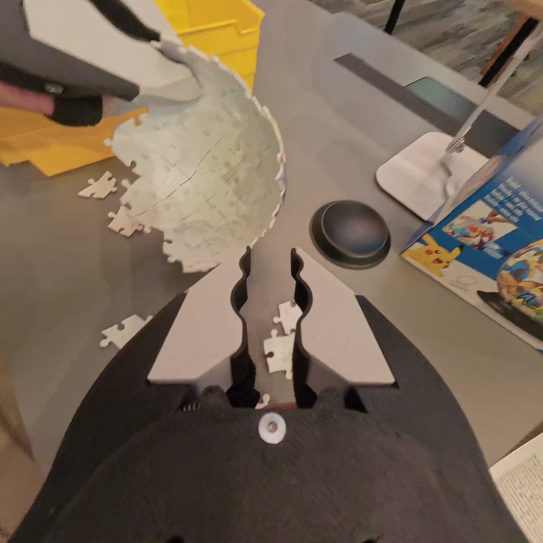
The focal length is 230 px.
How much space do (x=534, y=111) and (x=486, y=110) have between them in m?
2.275

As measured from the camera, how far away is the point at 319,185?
0.932 ft

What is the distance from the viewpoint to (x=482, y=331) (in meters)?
0.218

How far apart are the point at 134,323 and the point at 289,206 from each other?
0.650 ft

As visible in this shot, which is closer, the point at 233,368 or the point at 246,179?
the point at 233,368

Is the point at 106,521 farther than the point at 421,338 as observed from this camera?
No

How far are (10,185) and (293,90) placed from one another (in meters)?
0.396

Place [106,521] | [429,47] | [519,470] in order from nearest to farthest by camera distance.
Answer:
[106,521]
[519,470]
[429,47]

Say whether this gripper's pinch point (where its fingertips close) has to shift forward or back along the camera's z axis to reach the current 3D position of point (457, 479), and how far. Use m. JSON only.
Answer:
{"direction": "back", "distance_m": 0.107}

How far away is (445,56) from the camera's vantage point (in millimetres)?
1956

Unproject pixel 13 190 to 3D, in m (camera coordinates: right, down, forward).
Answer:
(-0.278, -0.088, 0.246)

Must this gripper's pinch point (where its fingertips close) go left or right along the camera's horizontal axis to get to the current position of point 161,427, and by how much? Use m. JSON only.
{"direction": "left", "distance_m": 0.024}

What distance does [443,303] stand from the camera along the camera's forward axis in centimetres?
22.8

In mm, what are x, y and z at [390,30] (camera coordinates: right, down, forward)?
(671, -1365, 1289)

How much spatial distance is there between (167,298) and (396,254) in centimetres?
24.0

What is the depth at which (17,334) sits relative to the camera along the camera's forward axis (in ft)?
0.613

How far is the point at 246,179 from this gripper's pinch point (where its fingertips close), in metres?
0.092

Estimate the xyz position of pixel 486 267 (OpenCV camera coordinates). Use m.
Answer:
(0.182, -0.003, 0.193)

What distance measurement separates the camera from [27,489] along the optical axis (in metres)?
0.156

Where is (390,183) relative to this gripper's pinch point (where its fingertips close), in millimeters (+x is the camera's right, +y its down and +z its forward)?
(150, -96, 137)

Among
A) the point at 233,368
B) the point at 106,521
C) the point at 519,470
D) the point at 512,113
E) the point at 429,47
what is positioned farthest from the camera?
the point at 429,47

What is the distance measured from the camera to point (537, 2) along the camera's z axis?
0.160 m

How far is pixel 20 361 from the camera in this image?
0.587 ft

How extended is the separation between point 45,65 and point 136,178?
0.616 feet

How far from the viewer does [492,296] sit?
20.6cm

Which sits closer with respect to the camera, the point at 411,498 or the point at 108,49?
the point at 411,498

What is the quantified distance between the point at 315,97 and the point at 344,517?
0.460 metres
